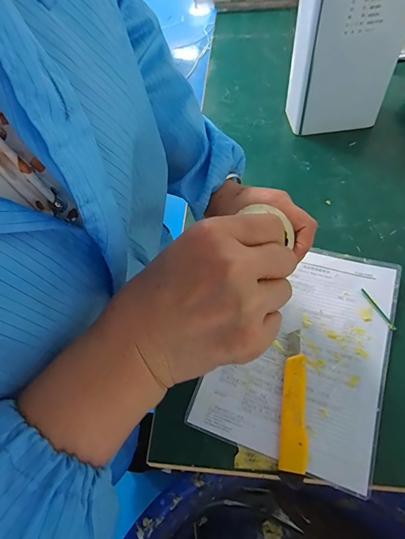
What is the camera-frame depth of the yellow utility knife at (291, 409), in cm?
43.0
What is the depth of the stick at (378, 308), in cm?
48.5
